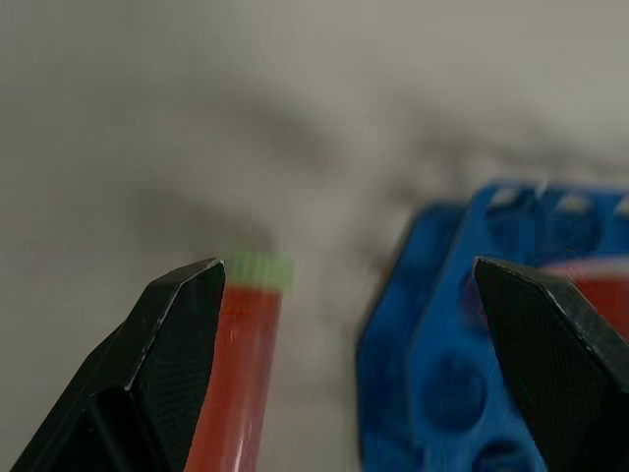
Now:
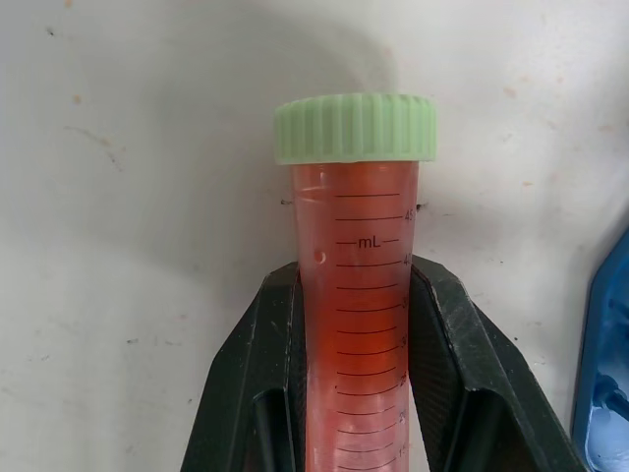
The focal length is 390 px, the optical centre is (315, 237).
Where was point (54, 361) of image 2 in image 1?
out of view
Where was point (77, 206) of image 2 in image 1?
out of view
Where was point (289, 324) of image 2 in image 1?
on the gripper
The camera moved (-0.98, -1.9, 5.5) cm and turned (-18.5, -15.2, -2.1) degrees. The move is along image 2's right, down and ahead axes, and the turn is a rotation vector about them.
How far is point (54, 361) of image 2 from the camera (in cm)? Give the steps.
Same point in image 1: out of view, so can't triangulate
Depth by eye ≈ 10.8 cm
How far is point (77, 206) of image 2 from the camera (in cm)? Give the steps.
Same point in image 1: out of view, so can't triangulate
Depth by eye ≈ 9.8 cm
